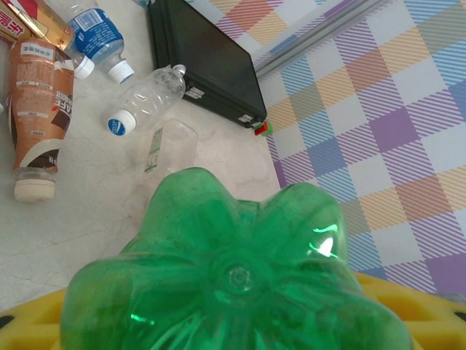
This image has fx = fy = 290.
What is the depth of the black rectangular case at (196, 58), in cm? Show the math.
Real span ≈ 31.7 cm
Edges: (149, 20), (266, 116)
Span in pixels = √((266 - 149)² + (116 - 20)²) = 151 px
Depth = focal length · real span / span in pixels = 290 · 31.7 / 151 = 60.9 cm
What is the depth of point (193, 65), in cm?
50.6
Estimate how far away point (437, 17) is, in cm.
66.8
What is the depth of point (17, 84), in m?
0.275
